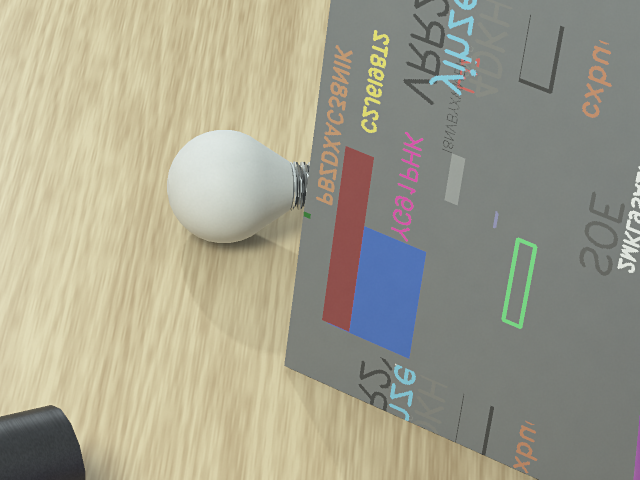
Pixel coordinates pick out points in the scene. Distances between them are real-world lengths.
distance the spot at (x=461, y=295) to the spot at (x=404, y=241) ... 1.9cm
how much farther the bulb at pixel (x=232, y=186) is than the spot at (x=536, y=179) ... 9.4cm
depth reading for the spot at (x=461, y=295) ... 65.0cm
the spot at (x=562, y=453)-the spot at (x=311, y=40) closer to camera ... the spot at (x=562, y=453)
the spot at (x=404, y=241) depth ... 65.2cm
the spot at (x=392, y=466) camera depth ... 66.3cm
